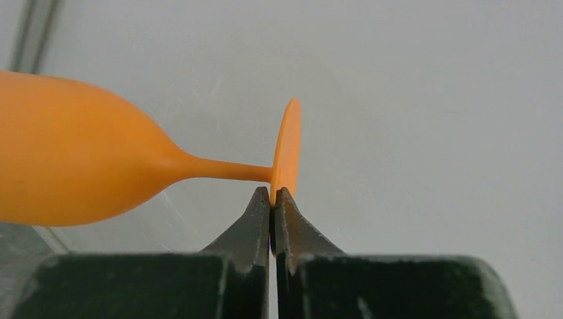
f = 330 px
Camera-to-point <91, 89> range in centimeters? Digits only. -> 16.0
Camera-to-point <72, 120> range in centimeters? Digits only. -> 14.2
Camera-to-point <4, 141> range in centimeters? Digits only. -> 13.1
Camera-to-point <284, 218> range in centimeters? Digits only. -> 10.3
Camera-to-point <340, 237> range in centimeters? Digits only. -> 37.6
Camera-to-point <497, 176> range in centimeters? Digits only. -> 29.1
